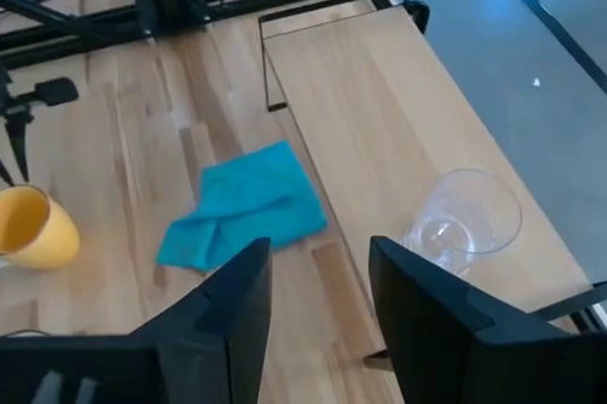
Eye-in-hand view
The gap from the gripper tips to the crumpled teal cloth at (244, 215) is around 436 mm.
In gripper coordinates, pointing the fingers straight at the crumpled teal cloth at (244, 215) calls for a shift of 71 mm to the left and 172 mm down.
